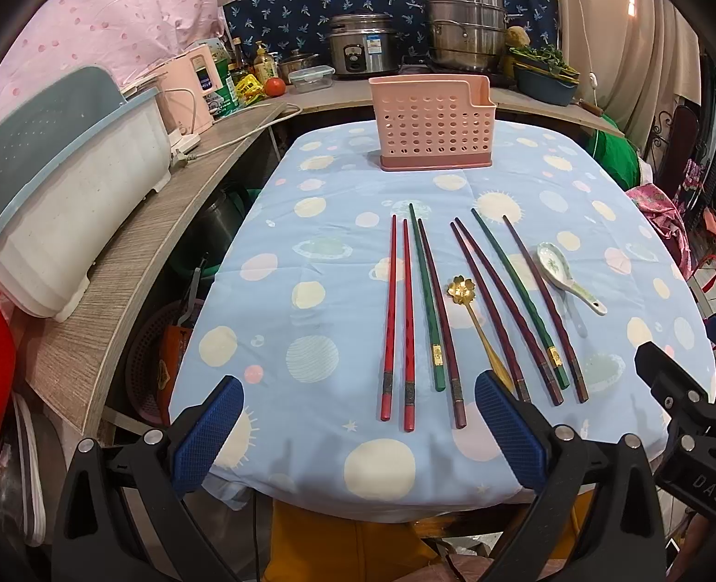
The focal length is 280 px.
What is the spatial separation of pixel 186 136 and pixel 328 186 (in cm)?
42.1

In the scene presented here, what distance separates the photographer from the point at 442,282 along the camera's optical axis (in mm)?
272

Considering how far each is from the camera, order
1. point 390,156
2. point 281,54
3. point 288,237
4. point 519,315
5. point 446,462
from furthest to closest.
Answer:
point 281,54, point 390,156, point 288,237, point 519,315, point 446,462

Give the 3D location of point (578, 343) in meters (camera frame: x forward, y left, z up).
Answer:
(0.204, -0.208, -0.049)

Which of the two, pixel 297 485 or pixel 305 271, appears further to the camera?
pixel 305 271

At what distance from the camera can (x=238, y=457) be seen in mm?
190

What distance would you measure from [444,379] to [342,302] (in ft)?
0.394

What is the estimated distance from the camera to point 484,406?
9.9cm

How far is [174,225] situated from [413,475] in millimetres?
370

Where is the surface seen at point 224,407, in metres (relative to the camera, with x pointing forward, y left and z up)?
(0.092, 0.050, -0.044)

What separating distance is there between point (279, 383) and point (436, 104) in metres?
0.391

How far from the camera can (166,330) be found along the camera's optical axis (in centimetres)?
41.0

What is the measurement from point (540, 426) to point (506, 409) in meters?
0.015

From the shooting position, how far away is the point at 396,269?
0.954ft

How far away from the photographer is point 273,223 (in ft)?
1.214

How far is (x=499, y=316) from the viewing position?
23.4cm

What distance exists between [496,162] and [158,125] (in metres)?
0.573

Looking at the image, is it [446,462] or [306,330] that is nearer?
[446,462]

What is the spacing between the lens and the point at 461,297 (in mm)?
253

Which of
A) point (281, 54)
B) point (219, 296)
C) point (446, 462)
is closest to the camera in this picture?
point (446, 462)

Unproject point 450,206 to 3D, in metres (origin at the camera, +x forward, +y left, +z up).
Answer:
(0.341, -0.120, 0.109)

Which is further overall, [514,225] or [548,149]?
[548,149]

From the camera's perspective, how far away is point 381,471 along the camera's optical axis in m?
0.176
